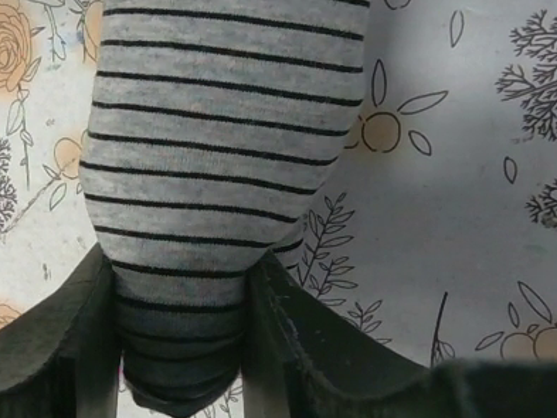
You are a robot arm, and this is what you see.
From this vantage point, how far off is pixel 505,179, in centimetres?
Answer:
The estimated depth of pixel 505,179 from the camera is 14.2 centimetres.
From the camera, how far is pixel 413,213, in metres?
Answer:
Pixel 413,213 lies at roughly 0.150 metres from the camera.
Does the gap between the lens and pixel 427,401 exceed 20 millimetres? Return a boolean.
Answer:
true
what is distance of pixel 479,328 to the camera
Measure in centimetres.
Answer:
In camera coordinates, pixel 479,328 has a depth of 15.0 centimetres.
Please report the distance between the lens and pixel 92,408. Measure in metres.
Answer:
In camera coordinates, pixel 92,408 has a depth of 0.080 metres.
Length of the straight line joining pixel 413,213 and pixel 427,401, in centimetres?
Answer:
Pixel 413,213 and pixel 427,401 are 11.5 centimetres apart.
